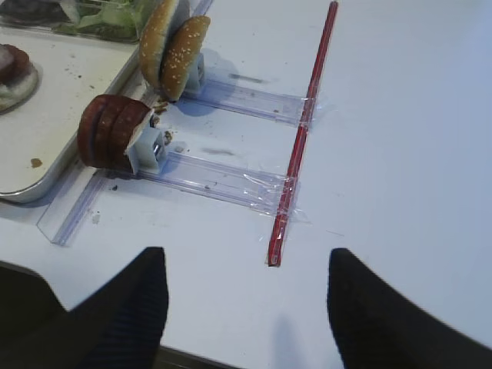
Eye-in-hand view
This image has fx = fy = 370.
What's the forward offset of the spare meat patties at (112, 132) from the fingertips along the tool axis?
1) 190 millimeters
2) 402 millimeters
1
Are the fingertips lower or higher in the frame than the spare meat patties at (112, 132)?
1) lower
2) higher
1
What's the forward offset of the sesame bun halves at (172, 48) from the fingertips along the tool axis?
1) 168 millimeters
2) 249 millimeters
2
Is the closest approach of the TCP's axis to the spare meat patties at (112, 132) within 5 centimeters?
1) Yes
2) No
2
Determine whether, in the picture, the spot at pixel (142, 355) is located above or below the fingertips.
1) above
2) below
2
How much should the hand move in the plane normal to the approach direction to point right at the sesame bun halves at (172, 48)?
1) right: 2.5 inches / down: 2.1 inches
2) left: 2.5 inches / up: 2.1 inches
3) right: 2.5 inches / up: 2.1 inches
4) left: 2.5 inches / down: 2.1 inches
2
